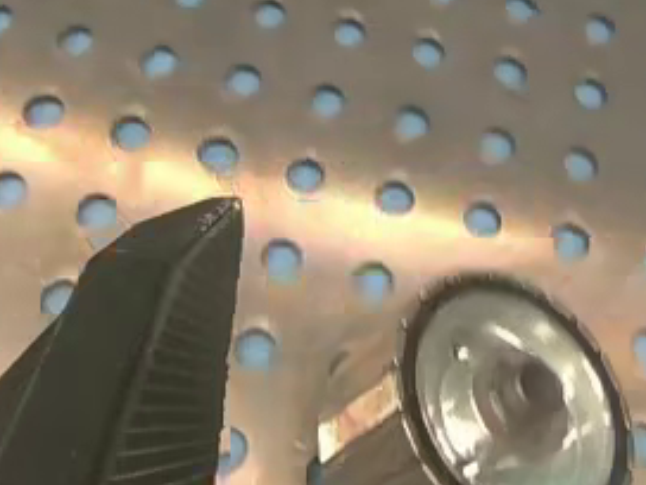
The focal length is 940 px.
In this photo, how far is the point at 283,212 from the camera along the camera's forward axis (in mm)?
191

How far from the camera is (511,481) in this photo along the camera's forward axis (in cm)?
13.5

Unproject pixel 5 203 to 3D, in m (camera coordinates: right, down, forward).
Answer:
(-0.062, -0.008, 0.184)

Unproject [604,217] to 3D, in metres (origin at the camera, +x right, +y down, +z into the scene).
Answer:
(0.060, -0.005, 0.198)

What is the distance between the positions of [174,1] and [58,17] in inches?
0.99

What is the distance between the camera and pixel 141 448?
0.071 metres

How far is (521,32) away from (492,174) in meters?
0.038

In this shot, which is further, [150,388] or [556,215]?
[556,215]

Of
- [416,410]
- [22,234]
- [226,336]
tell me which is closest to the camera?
[226,336]

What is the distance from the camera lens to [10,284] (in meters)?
0.178

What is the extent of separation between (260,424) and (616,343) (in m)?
0.072

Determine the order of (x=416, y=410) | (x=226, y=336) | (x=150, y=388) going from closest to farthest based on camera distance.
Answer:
(x=150, y=388) < (x=226, y=336) < (x=416, y=410)

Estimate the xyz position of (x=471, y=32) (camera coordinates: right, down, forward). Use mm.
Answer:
(34, -48, 210)

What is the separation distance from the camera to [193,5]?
20.5 centimetres

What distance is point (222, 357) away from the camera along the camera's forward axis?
9.4cm

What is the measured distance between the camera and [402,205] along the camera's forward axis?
0.636 feet

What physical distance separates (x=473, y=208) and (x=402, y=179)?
16mm

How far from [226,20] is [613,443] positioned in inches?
4.71

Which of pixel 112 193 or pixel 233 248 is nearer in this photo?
pixel 233 248

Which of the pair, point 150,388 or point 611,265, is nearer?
point 150,388

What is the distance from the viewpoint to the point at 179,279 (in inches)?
3.18

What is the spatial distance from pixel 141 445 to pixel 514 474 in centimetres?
7.9

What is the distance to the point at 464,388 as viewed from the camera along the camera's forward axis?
14.0 centimetres
